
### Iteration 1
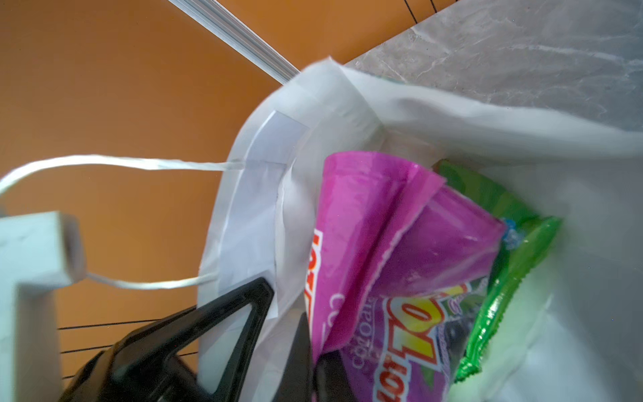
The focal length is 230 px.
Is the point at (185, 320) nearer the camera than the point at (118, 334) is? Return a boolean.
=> true
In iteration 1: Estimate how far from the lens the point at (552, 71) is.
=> 28.3 centimetres from the camera.

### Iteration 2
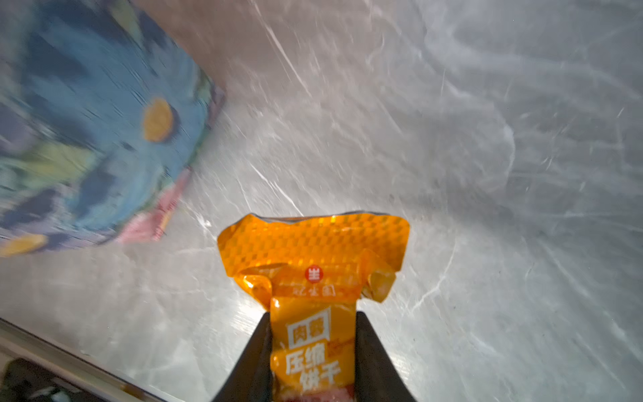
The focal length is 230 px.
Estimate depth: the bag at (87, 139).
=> Looks like 16.0 centimetres.
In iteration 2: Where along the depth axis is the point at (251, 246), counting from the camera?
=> 8.2 centimetres, roughly.
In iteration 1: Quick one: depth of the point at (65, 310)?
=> About 36.7 centimetres from the camera.
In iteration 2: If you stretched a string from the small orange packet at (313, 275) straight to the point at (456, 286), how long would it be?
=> The distance is about 22.5 centimetres.
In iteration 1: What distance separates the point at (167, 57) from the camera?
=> The depth is 47.1 centimetres.
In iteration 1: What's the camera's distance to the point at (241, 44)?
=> About 57.0 centimetres from the camera.
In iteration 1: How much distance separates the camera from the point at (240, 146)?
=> I'd say 12.4 centimetres.
